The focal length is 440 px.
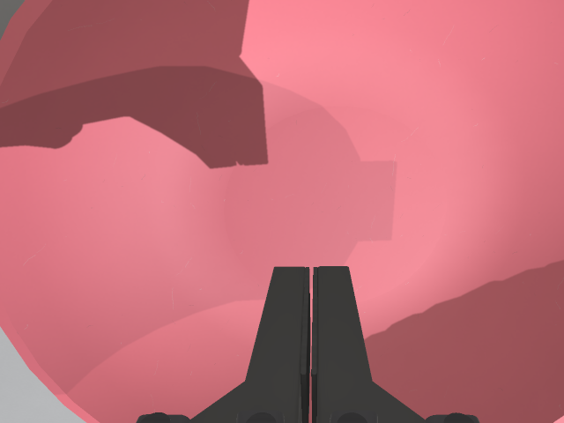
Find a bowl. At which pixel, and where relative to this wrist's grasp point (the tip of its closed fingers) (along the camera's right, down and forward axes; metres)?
(334, 152), offset (0.008, -0.039, 0.021)

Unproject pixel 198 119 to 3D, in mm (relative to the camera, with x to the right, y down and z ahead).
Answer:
(-22, -25, 121)

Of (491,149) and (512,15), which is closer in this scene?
(512,15)

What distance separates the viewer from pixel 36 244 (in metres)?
0.113

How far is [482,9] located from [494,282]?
0.278ft

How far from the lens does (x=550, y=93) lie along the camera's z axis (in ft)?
0.343

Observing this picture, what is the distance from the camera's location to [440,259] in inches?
5.59

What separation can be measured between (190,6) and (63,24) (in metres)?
0.025

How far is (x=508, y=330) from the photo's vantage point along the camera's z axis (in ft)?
0.452

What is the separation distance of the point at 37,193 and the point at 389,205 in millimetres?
94

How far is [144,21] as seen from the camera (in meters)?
0.095

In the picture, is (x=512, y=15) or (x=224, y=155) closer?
(x=512, y=15)

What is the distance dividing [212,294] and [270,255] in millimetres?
24

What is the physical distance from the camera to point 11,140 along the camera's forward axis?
0.095 m

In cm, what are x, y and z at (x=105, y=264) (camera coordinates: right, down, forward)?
(-5.0, 1.5, 12.9)

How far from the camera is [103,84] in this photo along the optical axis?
10.2 cm

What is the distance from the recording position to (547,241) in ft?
0.413
